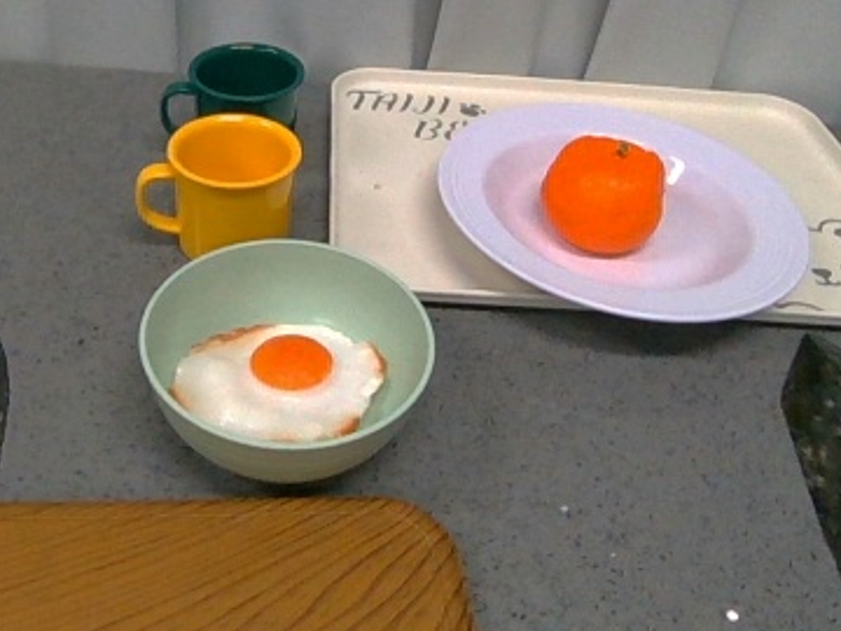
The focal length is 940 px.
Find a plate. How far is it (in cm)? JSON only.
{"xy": [727, 248], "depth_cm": 58.4}
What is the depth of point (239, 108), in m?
0.584
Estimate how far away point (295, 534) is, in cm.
38.6
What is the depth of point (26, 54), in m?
0.757
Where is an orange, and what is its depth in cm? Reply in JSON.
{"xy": [601, 183], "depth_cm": 54.7}
